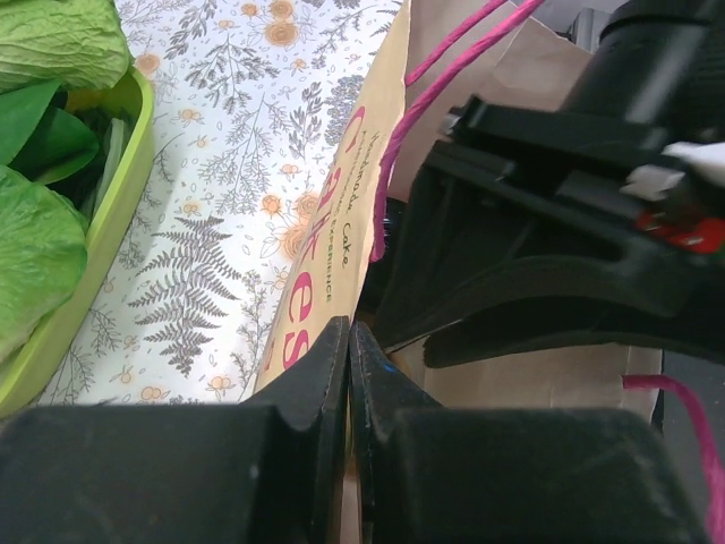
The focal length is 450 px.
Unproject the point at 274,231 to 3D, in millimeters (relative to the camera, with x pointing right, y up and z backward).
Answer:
(-79, 44, -445)

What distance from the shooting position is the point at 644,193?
0.327ft

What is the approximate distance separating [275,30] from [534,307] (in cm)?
51.0

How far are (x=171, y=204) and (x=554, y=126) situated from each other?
0.41 meters

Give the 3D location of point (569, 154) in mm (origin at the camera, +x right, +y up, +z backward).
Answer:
(57, 32, -116)

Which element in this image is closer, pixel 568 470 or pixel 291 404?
pixel 568 470

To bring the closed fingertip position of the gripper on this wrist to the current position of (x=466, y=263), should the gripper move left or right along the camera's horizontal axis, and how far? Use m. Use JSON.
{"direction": "right", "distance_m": 0.040}

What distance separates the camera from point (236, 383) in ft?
1.29

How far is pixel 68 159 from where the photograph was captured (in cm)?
38.3

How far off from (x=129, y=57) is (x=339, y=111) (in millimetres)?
215

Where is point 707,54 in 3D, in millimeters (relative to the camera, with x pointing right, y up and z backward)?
(92, 57, -114)

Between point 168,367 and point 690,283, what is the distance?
1.277 ft

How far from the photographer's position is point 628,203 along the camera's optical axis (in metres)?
0.11

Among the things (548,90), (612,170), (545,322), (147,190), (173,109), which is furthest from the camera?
(173,109)

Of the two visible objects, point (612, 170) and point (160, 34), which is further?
point (160, 34)

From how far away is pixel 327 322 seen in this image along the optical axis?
5.72 inches

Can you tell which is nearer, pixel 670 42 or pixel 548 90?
pixel 670 42

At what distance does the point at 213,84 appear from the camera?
1.647 feet

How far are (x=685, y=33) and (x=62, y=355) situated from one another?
45.1 centimetres

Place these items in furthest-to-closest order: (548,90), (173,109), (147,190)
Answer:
(173,109) > (147,190) > (548,90)

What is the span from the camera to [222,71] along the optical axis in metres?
0.51

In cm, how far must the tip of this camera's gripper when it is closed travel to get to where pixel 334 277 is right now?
1.8

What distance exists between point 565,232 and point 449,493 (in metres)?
0.11

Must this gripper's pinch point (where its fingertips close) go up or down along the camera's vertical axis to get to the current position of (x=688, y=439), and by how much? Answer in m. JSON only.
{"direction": "down", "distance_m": 0.131}

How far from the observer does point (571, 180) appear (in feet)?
0.39

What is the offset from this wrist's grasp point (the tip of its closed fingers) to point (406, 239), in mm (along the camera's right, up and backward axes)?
(22, 32, -27)

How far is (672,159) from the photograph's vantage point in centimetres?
9.5
